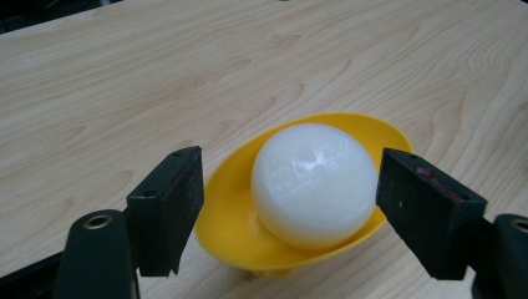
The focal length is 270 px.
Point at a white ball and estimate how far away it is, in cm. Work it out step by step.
Location: (314, 177)
Endpoints: (314, 123), (314, 248)
Apparent span = 248 - 123 = 125 px
Actual span ~ 6.5 cm
Depth = focal length * actual span / apparent span = 270 * 6.5 / 125 = 14.0 cm
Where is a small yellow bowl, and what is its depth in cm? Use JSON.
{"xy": [237, 239], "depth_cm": 14.3}
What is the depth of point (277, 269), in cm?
11.7
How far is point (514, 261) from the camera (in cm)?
5.3
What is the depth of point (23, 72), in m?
0.257
